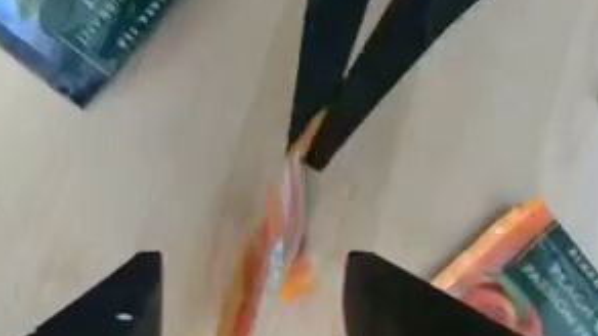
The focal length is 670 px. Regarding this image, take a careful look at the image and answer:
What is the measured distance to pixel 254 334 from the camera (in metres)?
0.187

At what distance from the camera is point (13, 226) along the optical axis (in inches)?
6.71

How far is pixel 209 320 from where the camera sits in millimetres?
184

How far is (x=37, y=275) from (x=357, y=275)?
4.15 inches

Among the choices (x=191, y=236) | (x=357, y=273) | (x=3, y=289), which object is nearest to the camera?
(x=357, y=273)

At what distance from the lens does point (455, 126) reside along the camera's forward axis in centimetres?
22.6

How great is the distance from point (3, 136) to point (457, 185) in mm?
140

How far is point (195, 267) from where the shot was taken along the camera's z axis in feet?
0.609

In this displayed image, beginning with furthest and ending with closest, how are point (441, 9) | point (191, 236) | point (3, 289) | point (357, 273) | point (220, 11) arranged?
point (220, 11)
point (191, 236)
point (3, 289)
point (441, 9)
point (357, 273)

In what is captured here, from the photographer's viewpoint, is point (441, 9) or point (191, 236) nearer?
point (441, 9)

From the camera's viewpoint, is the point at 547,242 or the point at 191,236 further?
the point at 547,242

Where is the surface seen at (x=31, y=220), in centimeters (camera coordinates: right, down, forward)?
(-7.3, 1.4, 17.3)

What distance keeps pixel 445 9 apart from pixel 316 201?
78mm

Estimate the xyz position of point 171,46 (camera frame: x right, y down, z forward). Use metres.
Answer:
(-0.039, -0.037, 0.199)

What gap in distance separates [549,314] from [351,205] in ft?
0.227

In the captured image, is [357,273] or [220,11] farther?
[220,11]

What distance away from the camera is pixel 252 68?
0.206 metres

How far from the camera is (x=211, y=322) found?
7.23 inches

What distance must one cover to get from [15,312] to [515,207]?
0.512ft

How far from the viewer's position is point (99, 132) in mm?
185

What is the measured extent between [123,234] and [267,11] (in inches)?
3.34

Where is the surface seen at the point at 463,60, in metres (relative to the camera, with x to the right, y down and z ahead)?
(0.053, -0.036, 0.234)

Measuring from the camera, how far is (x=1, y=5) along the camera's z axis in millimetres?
182
